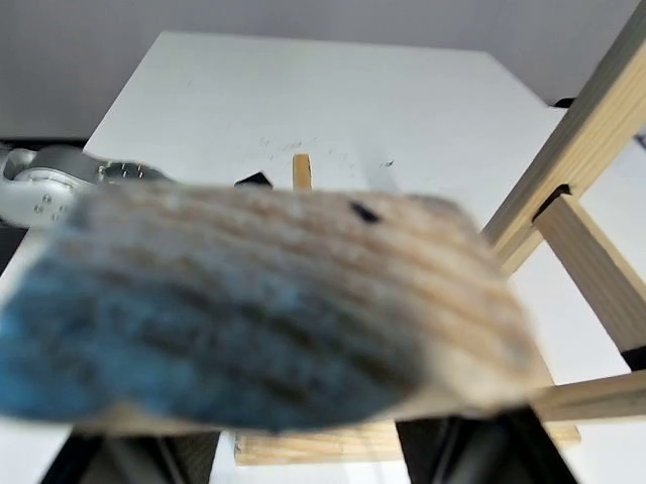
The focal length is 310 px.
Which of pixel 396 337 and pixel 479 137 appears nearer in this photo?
pixel 396 337

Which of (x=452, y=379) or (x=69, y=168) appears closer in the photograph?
(x=452, y=379)

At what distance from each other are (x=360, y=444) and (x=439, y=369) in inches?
6.23

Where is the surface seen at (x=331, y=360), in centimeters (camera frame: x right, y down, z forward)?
(0.3, 2.0, 6.2)

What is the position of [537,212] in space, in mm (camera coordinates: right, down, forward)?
(120, -26, 167)

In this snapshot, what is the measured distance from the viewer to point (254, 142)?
1.374 feet

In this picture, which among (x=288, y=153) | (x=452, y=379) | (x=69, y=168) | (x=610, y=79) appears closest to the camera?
(x=452, y=379)

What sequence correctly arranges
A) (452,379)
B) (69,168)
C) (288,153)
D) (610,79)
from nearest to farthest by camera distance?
(452,379) → (610,79) → (69,168) → (288,153)

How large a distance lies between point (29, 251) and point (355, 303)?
353mm

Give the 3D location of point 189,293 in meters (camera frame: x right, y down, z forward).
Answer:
(-0.027, 0.007, 0.066)

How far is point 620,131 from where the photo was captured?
138mm

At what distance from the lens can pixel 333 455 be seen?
7.44 inches

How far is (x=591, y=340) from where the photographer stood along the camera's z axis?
259 mm

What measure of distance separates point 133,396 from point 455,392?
58 millimetres

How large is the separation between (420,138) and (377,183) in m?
0.132

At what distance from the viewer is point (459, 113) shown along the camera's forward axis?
19.80 inches

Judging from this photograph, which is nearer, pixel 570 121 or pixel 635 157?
pixel 570 121

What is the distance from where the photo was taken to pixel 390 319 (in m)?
0.069

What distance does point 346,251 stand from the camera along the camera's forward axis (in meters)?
0.078

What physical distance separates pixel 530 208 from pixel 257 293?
16.5cm

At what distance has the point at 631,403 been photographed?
0.122 m

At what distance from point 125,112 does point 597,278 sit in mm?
559

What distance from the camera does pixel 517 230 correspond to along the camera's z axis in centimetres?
17.7
